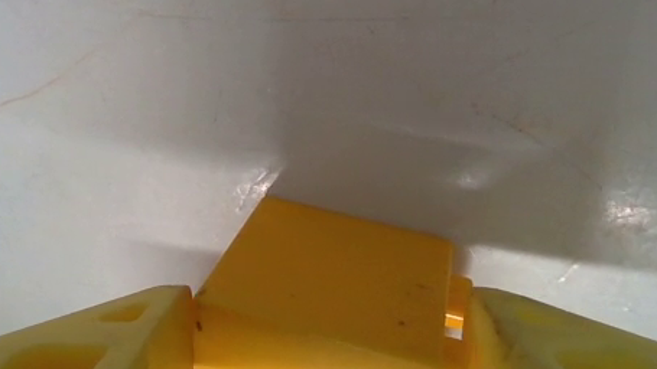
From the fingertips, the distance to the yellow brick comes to 0.5 cm.
